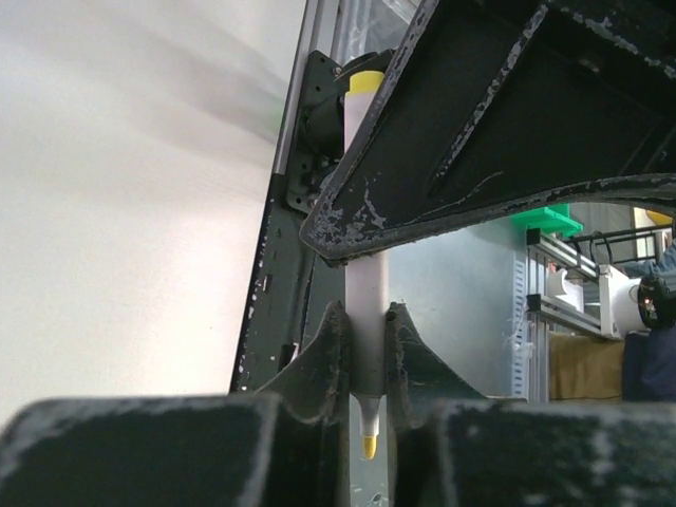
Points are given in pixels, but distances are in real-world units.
Measured point to point, pixel (247, 232) and pixel (222, 151) are 8.1 cm apart.
From the lens, pixel (586, 69) is about 9.4 cm away.
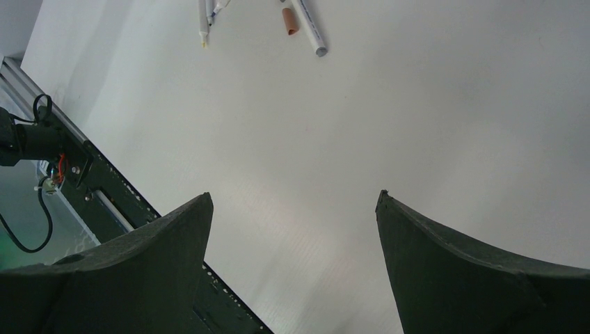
Measured point to point, pixel (300, 137) and pixel (414, 271) are 26.9 cm apart.
From the lens, pixel (414, 271) is about 10.2 cm away.
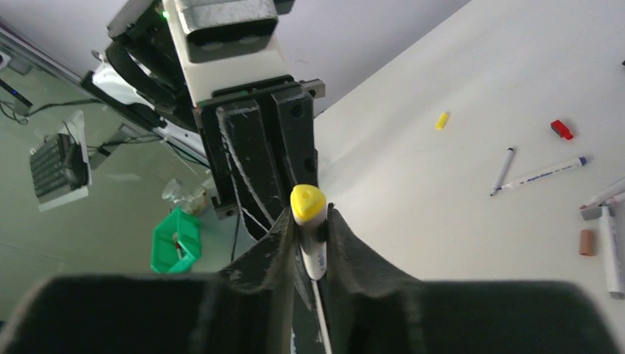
Measured point to point, pixel (399, 53) and pixel (139, 175) are 84.5 cm apart.
From the lens, pixel (65, 129) is about 75.3 cm away.
